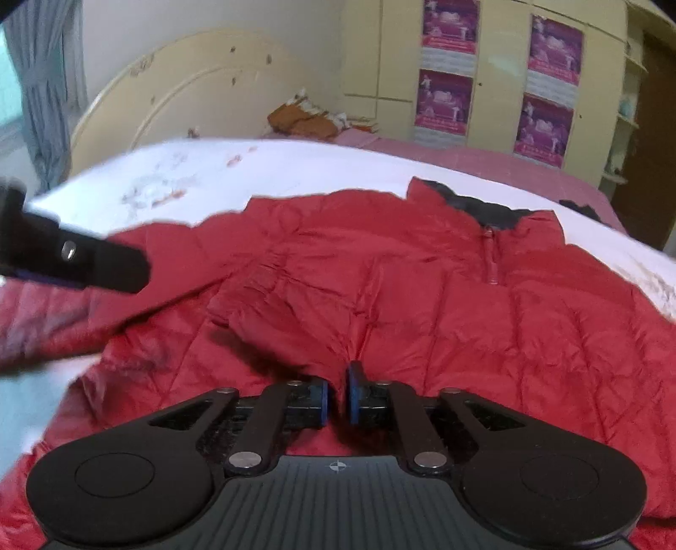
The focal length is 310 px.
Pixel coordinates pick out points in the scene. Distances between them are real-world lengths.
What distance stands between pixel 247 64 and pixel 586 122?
7.201 feet

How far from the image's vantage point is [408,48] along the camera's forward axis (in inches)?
67.98

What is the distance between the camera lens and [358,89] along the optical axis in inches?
81.97

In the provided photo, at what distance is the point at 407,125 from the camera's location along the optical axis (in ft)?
6.987

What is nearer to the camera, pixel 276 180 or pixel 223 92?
pixel 276 180

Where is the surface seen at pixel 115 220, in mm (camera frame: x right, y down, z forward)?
(-279, -88, 312)

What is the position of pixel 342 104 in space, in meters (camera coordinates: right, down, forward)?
(0.014, -1.475, 2.192)

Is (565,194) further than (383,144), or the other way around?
(383,144)

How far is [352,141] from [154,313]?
1.729 m

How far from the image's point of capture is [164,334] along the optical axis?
5.54 inches

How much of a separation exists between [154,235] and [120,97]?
3.377 feet

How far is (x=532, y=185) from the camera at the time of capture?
1.240 meters

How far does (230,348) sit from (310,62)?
212.0 centimetres

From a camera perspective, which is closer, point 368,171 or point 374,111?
point 368,171

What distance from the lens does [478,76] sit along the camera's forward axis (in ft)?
5.469

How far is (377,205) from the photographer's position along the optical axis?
265mm

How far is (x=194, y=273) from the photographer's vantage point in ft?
0.552
